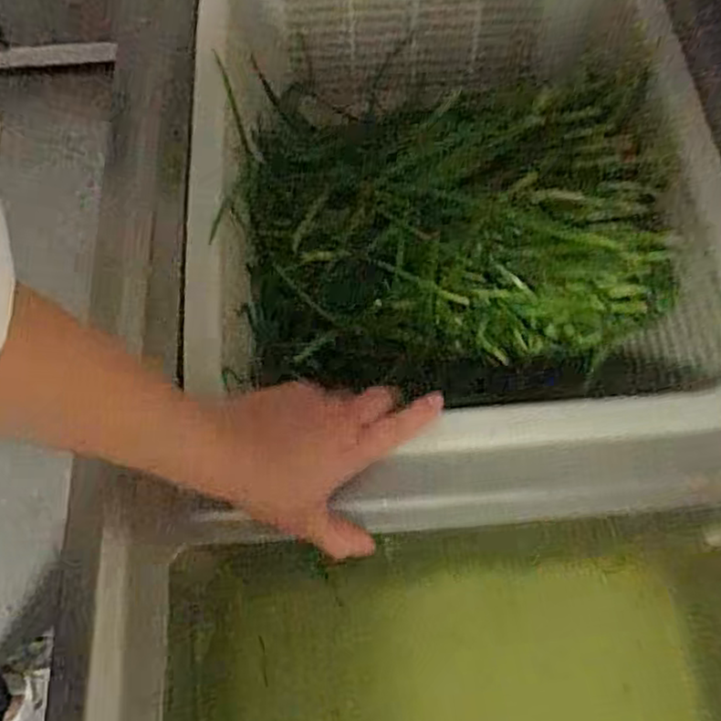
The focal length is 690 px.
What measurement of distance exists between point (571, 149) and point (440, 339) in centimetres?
22.7

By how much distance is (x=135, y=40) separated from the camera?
29.40 inches

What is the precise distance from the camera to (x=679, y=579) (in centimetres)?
55.9

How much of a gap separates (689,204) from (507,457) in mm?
348

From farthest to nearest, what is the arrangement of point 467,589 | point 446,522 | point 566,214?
point 566,214
point 467,589
point 446,522

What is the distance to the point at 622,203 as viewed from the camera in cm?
66.2

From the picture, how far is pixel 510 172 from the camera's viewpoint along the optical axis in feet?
2.226

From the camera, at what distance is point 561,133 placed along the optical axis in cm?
68.9

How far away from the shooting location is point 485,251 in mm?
682

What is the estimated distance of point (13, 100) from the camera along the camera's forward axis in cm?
63.6

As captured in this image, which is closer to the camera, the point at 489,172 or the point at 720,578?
the point at 720,578

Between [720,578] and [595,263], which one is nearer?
[720,578]

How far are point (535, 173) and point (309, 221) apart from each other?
234mm

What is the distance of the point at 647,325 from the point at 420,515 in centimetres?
33.2

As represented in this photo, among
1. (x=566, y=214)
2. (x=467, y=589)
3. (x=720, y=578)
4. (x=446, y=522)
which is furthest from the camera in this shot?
(x=566, y=214)

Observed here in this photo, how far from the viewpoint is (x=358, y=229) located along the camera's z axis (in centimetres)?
71.3

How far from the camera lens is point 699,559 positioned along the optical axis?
556 millimetres

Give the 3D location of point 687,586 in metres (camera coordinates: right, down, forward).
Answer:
(0.265, 0.183, 0.556)

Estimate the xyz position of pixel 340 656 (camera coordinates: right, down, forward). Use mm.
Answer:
(-17, 259, 600)

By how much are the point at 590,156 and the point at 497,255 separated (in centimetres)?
13.1

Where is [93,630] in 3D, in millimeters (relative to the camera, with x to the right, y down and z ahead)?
(-213, 215, 547)

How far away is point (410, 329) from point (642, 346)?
0.225 meters

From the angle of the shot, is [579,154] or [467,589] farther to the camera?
[579,154]
